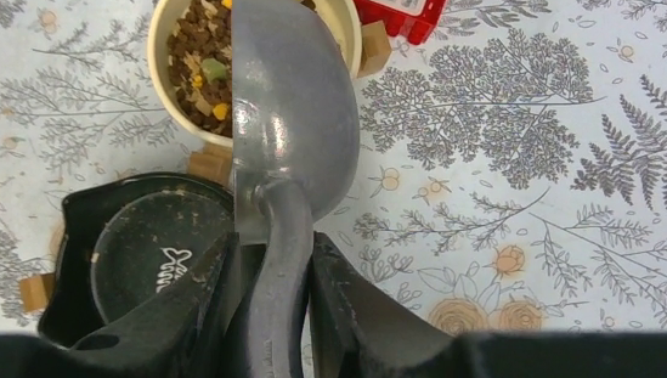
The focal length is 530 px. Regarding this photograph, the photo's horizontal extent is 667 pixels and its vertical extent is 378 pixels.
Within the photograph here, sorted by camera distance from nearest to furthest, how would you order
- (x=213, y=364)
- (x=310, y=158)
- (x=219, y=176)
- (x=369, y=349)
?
(x=369, y=349) < (x=213, y=364) < (x=310, y=158) < (x=219, y=176)

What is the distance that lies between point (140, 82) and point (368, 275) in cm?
20.5

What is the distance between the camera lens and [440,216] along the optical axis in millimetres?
359

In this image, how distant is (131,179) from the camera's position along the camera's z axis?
29.6 centimetres

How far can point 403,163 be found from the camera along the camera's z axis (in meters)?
0.36

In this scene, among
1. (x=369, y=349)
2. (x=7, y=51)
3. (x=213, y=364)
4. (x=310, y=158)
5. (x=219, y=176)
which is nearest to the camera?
(x=369, y=349)

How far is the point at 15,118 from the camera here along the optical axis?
0.35 m

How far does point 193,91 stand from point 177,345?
267mm

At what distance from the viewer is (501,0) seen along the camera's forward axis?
1.212 ft

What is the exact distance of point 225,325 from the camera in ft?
0.35

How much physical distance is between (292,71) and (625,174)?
0.977 ft

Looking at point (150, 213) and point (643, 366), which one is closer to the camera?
point (643, 366)

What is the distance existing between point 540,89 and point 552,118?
0.02 meters

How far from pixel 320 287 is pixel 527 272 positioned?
288 millimetres

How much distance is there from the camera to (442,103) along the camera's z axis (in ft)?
1.19

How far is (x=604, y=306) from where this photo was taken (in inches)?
14.22

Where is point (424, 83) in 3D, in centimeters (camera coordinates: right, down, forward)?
(6.1, -7.2, 36.3)

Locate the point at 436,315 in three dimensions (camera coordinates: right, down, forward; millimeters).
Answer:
(66, 83, 355)

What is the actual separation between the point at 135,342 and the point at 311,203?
0.09 meters

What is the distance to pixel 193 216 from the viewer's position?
32.5 cm

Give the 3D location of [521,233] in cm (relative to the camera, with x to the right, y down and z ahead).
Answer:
(12.2, 2.9, 36.1)

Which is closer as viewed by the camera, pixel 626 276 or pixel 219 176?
pixel 219 176

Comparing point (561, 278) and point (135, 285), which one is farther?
point (561, 278)
